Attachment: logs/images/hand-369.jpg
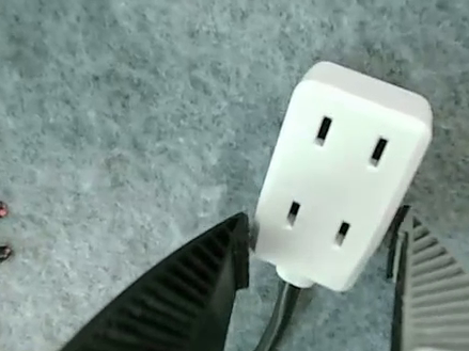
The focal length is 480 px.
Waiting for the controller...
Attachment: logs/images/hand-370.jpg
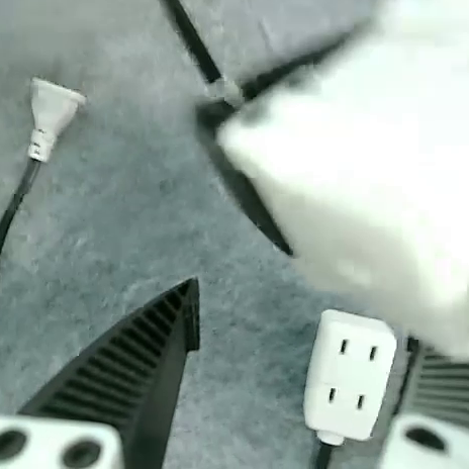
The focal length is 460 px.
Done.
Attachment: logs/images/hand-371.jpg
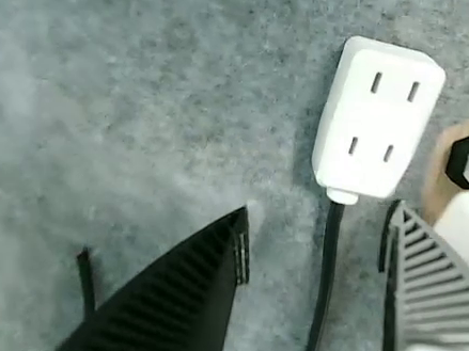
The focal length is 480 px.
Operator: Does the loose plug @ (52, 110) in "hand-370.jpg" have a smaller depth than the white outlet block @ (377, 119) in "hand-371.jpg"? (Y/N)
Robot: N.
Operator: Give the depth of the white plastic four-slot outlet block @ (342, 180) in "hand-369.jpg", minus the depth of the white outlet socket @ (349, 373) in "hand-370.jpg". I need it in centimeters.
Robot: -7.6 cm.
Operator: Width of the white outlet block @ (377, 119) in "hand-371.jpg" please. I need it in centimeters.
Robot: 3.2 cm.
